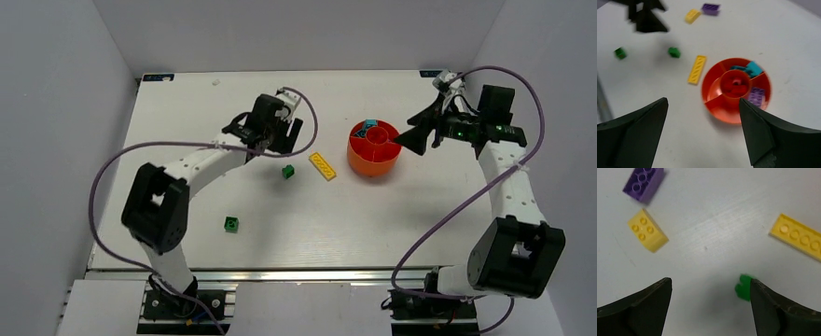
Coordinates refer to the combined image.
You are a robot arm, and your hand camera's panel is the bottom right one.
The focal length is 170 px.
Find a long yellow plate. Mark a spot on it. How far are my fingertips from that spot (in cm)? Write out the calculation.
Where the fingertips would meet: at (709, 281), depth ≈ 14.9 cm
Long yellow plate: at (806, 244), depth ≈ 23.2 cm
Ahead = object depth − fingertip depth = 23.2 − 14.9 = 8.3 cm
Right of the fingertips ≈ 12.9 cm
Down from the fingertips ≈ -4.1 cm
Straight-line distance = √(ahead² + right² + down²) = √(8.3² + 12.9² + (-4.1)²) = 15.9 cm
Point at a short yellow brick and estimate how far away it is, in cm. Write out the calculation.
Position in the image: (647, 236)
Edges: (634, 215), (660, 247)
Apparent size = √((660 − 634)² + (247 − 215)²) = 41 px
True size ≈ 5.8 cm
Distance from the camera = focal length × true size / apparent size = 170 × 5.8 / 41 = 24.0 cm
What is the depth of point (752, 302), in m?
0.14
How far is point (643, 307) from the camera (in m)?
0.09
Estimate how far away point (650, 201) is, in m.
0.26
